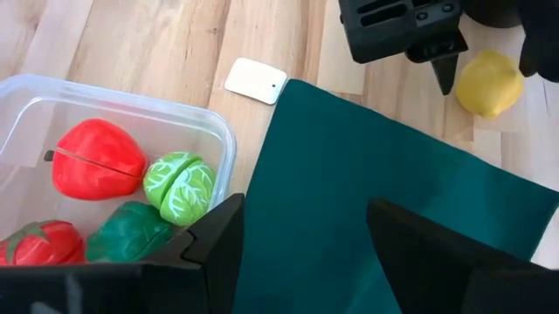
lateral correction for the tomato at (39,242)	left
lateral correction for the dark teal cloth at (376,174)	right
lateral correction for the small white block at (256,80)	left
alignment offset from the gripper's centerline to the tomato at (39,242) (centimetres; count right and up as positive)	(-16.3, -5.7)
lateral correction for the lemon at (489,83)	right
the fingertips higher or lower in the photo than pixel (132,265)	higher
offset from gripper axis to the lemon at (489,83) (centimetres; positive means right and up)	(15.4, 3.5)
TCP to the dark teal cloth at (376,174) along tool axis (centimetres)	11.6
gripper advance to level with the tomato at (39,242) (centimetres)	5.4
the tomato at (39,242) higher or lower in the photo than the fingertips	lower
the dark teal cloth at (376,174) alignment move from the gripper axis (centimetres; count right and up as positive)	(6.9, -3.7)
